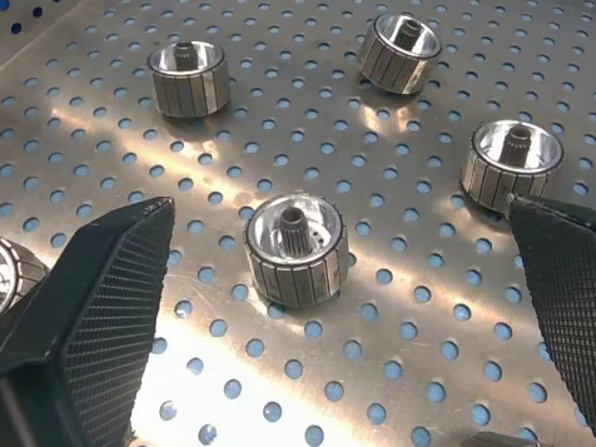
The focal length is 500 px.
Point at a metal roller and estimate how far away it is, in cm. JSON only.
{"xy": [296, 234], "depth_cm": 17.8}
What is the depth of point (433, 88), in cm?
26.6
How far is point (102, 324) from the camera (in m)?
0.07
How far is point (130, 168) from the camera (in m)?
0.23
